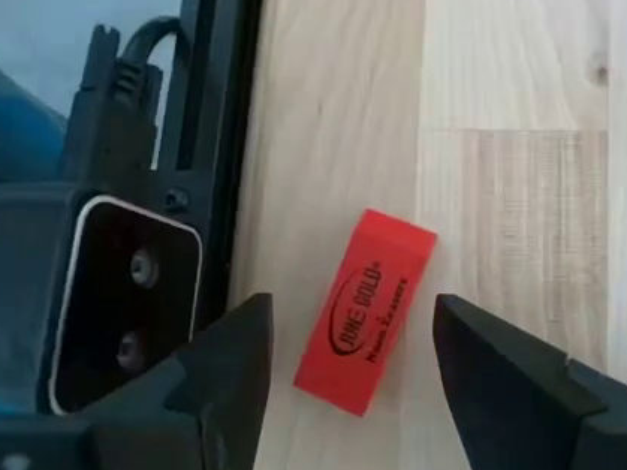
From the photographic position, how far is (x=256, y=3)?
6.04 inches

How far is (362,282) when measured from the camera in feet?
0.42

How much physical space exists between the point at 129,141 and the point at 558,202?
0.348 ft

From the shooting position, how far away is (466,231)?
0.13 metres

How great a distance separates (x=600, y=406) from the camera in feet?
0.21

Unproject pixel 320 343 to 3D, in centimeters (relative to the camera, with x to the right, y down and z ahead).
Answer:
(0.2, 2.8, 12.8)

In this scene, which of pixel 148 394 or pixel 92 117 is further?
pixel 92 117

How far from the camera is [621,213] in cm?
11.8

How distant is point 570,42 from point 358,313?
0.294ft

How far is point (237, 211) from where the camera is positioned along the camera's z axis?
0.14 m

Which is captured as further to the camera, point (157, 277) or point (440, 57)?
point (440, 57)

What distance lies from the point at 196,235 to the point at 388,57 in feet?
0.24

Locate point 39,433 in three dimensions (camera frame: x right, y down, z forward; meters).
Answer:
(-0.020, 0.015, 0.036)

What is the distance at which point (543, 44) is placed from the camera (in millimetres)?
130

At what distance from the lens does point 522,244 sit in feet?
0.40

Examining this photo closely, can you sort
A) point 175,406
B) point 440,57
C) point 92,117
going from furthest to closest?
1. point 440,57
2. point 92,117
3. point 175,406

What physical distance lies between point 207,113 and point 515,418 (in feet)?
0.37

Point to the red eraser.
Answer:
(368, 315)
